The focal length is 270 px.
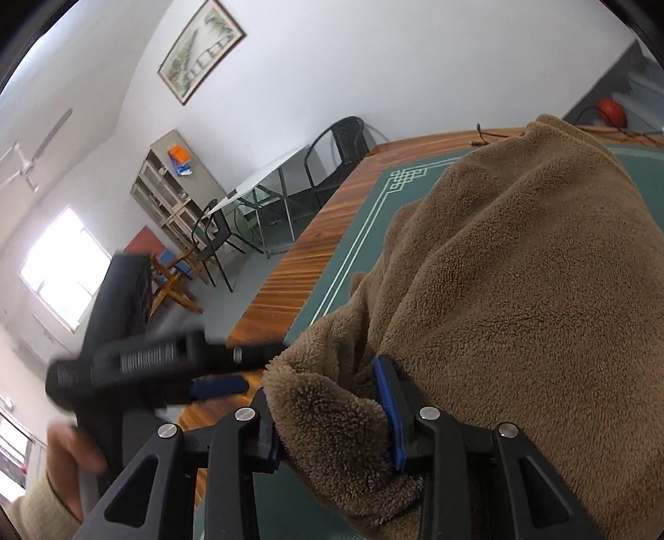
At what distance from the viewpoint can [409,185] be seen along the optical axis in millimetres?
364

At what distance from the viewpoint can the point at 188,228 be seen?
3187mm

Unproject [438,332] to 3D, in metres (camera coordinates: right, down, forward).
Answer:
(0.043, 0.025, 0.100)

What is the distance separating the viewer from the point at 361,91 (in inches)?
63.18

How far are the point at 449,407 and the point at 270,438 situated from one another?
0.065m

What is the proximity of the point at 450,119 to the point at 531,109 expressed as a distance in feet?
1.997

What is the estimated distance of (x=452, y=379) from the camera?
8.8 cm

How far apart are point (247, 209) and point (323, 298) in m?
2.813

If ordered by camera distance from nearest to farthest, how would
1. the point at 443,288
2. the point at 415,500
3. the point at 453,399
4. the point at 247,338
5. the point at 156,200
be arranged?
the point at 415,500 < the point at 453,399 < the point at 443,288 < the point at 247,338 < the point at 156,200

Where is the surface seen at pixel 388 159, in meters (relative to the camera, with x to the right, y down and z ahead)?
(0.115, -0.233, 0.512)

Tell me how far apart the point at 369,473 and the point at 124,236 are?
483.1 centimetres

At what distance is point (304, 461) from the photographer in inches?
2.46

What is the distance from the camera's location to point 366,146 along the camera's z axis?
5.933ft

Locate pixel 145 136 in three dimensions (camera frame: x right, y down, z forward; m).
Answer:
(-2.609, -1.941, 2.692)

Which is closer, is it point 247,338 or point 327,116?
point 247,338

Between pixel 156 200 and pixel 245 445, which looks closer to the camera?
pixel 245 445

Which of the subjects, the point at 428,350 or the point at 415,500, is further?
the point at 428,350

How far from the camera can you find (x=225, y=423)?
2.59 inches

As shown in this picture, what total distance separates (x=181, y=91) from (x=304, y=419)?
3243mm

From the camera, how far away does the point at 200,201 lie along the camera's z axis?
2.842 metres

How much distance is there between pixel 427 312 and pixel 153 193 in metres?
3.933

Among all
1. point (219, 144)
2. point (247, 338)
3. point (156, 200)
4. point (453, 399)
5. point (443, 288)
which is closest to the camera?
point (453, 399)

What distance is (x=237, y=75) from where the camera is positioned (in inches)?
70.16
